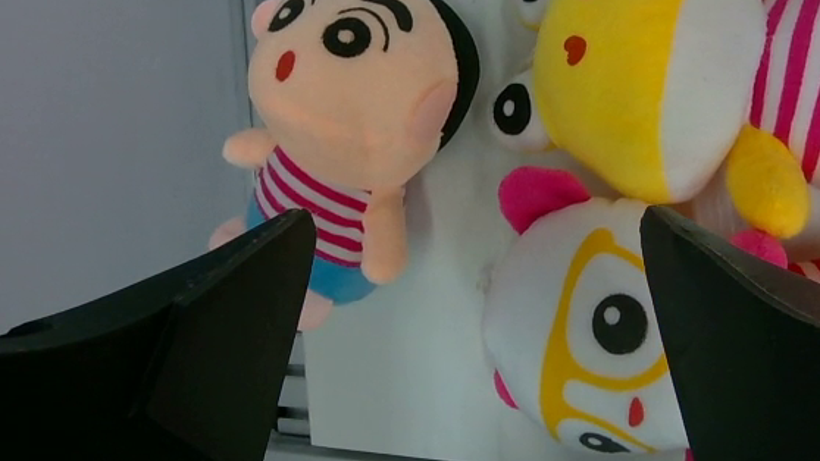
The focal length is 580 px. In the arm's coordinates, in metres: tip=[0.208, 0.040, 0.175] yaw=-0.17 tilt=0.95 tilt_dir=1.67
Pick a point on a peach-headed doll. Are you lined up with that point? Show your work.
Peach-headed doll: at (365, 68)
Spot straight below the gripper: (564, 200)
Error right in the picture: about -0.079 m
Error up in the picture: about 0.057 m
Picture right, in the arm's axes = (cos(yaw), sin(yaw)) = (cos(-0.17), sin(-0.17)) = (0.986, -0.169)
Picture up, in the arm's axes = (-sin(yaw), cos(yaw)) = (0.169, 0.986)
Move = error right * picture right + error up * picture up = -0.079 * (0.986, -0.169) + 0.057 * (0.169, 0.986) = (-0.068, 0.070) m
New position = tip + move = (0.208, 0.040) + (-0.068, 0.070) = (0.140, 0.110) m
Distance to move = sqrt((-0.068)^2 + 0.070^2) = 0.098 m
Lined up (within 0.02 m)? 0.098 >= 0.02, so no
